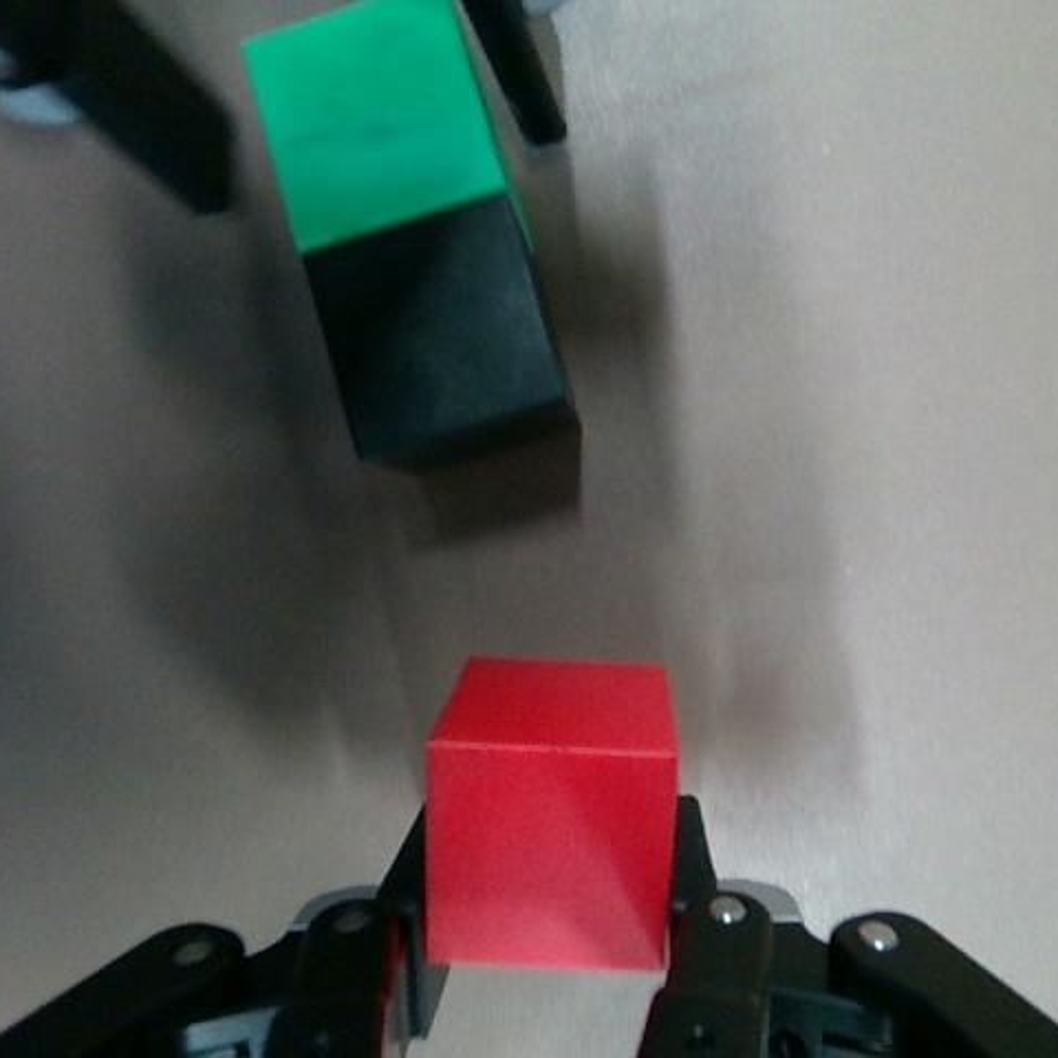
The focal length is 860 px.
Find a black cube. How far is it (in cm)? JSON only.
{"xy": [439, 329], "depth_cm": 13.2}
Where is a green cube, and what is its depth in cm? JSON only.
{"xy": [369, 109], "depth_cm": 13.0}
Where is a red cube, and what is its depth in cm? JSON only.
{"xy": [552, 810], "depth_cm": 11.8}
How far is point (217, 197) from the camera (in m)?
0.141
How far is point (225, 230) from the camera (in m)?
0.171
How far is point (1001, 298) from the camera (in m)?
0.167
